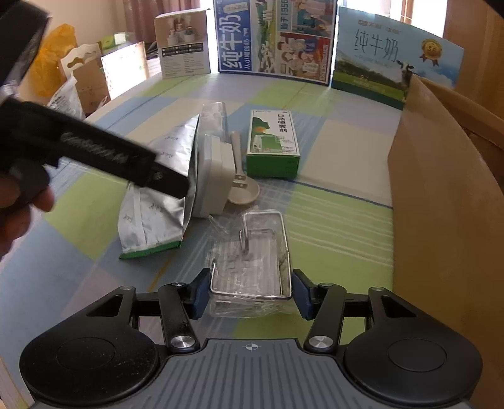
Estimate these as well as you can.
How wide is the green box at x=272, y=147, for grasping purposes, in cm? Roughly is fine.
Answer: ~5 centimetres.
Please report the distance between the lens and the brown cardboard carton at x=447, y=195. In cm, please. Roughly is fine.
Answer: ~10 centimetres.
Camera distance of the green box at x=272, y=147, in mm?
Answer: ~234 millimetres.
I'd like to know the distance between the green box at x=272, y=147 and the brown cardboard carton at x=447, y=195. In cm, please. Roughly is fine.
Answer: ~17 centimetres.
